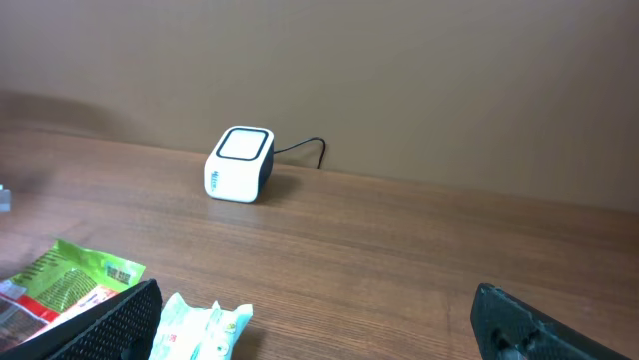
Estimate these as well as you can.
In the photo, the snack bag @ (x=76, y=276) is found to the left of the gripper.
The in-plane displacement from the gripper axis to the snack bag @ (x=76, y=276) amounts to 23.7 centimeters left and 14.6 centimeters down.
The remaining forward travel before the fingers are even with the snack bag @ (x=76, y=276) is 17.3 centimeters.
